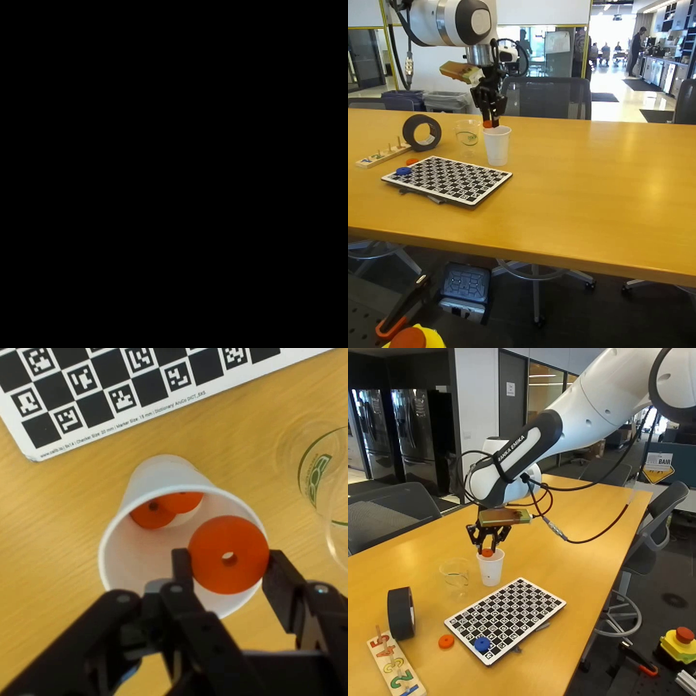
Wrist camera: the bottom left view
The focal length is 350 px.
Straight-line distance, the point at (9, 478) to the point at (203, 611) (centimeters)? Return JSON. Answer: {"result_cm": 21.3}
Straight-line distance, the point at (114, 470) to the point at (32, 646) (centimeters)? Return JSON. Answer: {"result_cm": 19.6}
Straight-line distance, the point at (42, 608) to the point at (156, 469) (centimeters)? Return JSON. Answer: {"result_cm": 18.4}
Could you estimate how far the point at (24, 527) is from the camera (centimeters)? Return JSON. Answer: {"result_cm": 28.2}
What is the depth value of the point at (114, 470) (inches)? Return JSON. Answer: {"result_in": 10.6}
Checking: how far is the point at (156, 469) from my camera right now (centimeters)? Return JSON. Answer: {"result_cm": 22.0}
